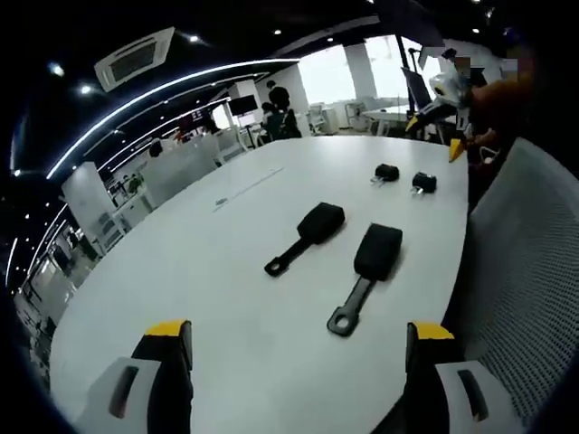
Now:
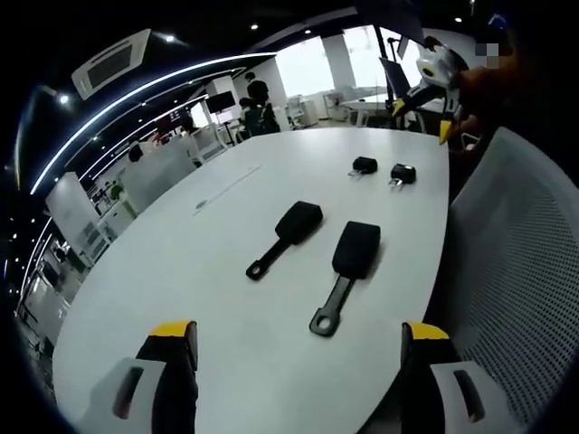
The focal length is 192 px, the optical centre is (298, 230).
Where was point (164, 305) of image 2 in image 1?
[175, 296]
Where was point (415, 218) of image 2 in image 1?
[435, 225]
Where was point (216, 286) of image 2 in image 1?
[233, 280]
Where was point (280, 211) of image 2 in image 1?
[303, 211]
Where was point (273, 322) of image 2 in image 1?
[290, 319]
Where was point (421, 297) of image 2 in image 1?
[439, 301]
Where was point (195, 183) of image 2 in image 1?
[215, 181]
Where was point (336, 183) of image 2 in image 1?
[358, 187]
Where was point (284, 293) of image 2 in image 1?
[303, 291]
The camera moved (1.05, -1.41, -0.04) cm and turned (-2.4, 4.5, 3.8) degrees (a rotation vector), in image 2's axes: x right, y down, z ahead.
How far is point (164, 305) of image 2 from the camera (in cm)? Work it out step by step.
Match in image 1: (175, 296)
Lens distortion: too large to triangulate
Depth by eye ≈ 26.6 cm
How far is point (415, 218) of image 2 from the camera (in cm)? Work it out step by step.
Match in image 1: (435, 225)
Lens distortion: too large to triangulate
Depth by eye ≈ 27.0 cm
